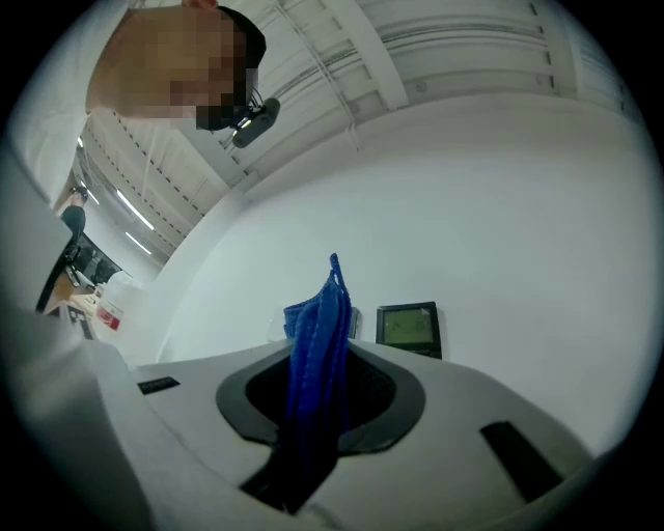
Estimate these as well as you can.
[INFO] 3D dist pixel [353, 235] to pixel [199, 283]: 104 centimetres
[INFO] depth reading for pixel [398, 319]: 21 centimetres
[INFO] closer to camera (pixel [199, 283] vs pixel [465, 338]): pixel [465, 338]
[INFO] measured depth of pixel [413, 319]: 20 centimetres
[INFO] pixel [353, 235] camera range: 38 centimetres
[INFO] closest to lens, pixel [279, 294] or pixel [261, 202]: pixel [279, 294]
